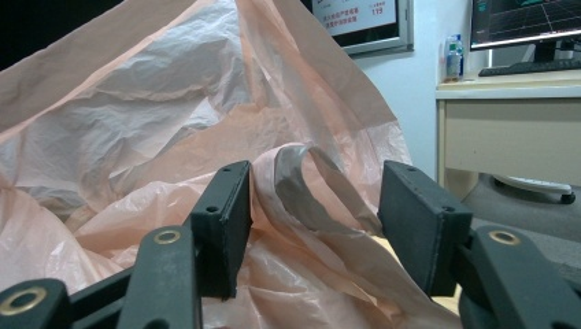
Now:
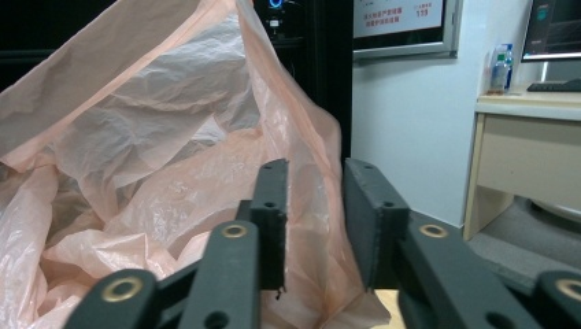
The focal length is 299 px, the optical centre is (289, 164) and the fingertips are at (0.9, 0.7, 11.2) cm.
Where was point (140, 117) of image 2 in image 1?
[135, 110]
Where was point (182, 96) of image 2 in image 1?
[174, 83]
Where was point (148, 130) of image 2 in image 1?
[142, 122]
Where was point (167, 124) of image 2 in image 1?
[164, 113]
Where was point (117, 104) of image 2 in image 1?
[110, 102]
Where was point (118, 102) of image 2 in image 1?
[112, 99]
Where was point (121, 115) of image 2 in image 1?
[113, 112]
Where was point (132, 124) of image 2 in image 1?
[125, 118]
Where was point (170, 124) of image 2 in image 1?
[167, 112]
